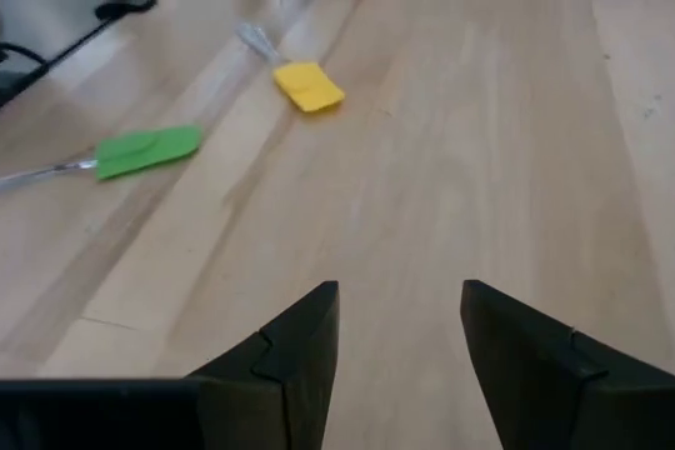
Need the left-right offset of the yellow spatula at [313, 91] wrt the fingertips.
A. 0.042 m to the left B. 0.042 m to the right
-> A
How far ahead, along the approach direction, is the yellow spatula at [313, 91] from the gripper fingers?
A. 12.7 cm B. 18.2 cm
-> B
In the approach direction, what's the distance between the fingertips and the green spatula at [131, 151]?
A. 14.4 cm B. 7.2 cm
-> A
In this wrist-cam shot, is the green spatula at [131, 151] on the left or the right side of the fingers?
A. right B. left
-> B
